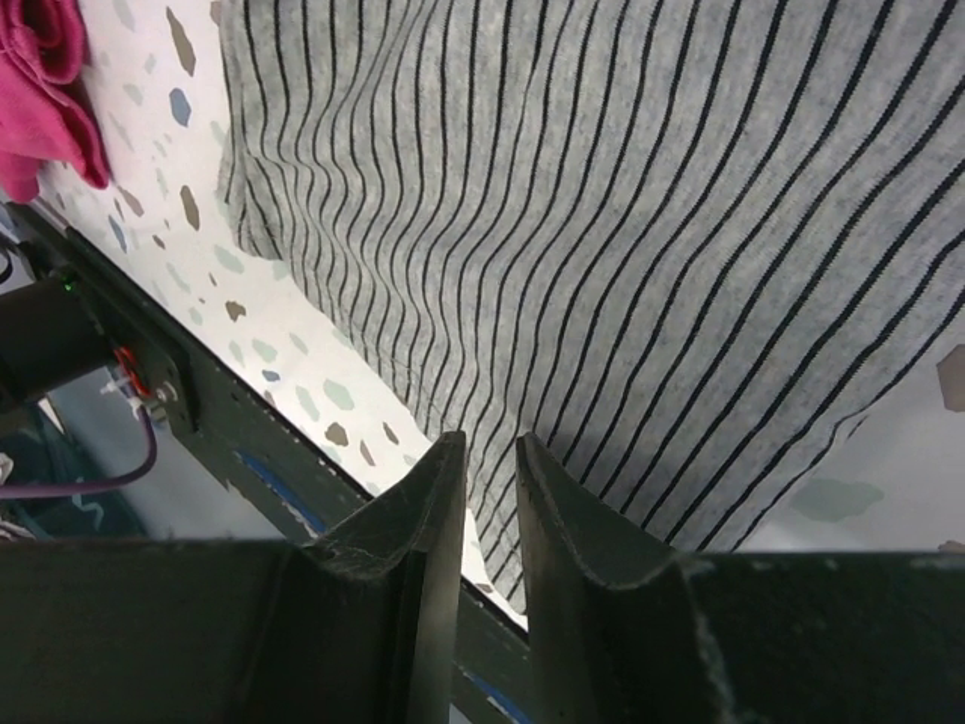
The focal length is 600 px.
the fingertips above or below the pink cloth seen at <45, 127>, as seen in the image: Below.
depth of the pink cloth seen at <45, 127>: 10.5 in.
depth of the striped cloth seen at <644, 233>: 4.7 in.
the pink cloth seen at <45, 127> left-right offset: 8.0 in left.
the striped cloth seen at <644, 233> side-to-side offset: 1.2 in right.
